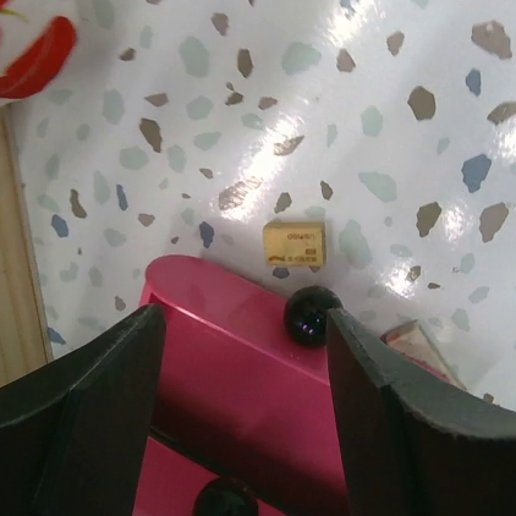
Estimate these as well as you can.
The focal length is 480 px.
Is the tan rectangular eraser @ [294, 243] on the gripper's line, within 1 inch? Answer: No.
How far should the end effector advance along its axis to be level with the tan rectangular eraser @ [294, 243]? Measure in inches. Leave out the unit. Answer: 3.4
